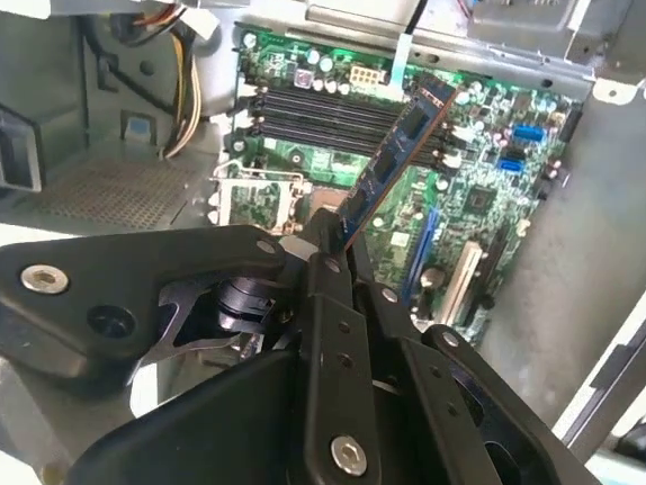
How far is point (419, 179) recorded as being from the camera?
0.341m

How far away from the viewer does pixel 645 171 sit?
0.846 feet

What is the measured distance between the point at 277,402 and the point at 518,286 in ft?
1.112

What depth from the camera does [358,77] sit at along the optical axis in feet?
0.972

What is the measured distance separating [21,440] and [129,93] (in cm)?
30.6

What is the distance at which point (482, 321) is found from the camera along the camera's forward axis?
1.329ft

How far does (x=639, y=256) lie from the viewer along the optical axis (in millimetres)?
250

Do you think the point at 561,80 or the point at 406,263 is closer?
the point at 561,80

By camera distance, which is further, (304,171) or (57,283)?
(304,171)

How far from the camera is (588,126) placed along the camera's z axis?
1.026 ft

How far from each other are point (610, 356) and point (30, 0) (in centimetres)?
30.3

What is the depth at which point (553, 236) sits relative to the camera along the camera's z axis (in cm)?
33.2

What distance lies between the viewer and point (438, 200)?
1.149 ft

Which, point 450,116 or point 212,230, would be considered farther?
point 450,116

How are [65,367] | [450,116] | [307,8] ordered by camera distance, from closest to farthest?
[65,367] → [307,8] → [450,116]

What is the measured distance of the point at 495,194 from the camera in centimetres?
34.6

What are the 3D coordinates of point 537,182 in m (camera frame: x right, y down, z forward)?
(0.163, -0.045, 0.339)

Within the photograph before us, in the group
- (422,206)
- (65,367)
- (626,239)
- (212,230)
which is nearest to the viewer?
(65,367)

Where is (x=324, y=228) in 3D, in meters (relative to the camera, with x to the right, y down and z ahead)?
(0.001, -0.004, 0.145)

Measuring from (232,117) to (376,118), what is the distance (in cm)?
10.3

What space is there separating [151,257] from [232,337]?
1.21 inches

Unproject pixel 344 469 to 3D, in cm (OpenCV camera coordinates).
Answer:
(0.3, 3.1, 6.0)

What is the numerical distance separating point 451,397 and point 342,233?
0.071m
